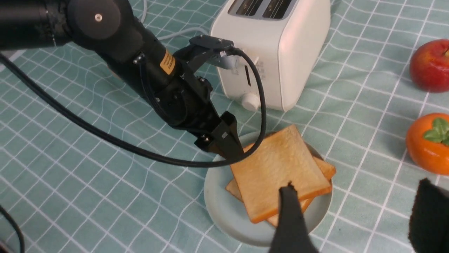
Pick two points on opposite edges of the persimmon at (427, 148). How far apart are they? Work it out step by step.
Physical span ≈ 7.4 cm
Endpoints: (427, 115), (427, 170)
Span in pixels = 170 - 115 = 55 px
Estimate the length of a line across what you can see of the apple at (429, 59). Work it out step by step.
Physical span ≈ 7.5 cm
Endpoints: (429, 41), (429, 91)
Span in pixels = 91 - 41 = 50 px
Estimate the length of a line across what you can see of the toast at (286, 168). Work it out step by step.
Physical span ≈ 11.3 cm
Endpoints: (239, 189), (313, 157)
Span in pixels = √((313 - 239)² + (189 - 157)²) = 81 px
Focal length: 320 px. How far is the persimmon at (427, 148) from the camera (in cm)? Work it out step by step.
Distance from the camera = focal length × physical span / span in pixels = 320 × 7.4 / 55 = 43.1 cm
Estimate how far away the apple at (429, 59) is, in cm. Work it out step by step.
Distance from the camera = focal length × physical span / span in pixels = 320 × 7.5 / 50 = 48.0 cm
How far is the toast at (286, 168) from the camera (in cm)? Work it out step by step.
Distance from the camera = focal length × physical span / span in pixels = 320 × 11.3 / 81 = 44.6 cm
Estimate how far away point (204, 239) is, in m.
0.452
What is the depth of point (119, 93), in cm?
67.0
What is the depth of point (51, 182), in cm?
59.1
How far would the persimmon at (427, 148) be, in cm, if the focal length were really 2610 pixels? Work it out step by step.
Distance from the camera = focal length × physical span / span in pixels = 2610 × 7.4 / 55 = 351.2 cm
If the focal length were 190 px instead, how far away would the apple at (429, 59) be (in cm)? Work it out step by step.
Distance from the camera = focal length × physical span / span in pixels = 190 × 7.5 / 50 = 28.5 cm
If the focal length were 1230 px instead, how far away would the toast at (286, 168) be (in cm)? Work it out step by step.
Distance from the camera = focal length × physical span / span in pixels = 1230 × 11.3 / 81 = 171.6 cm
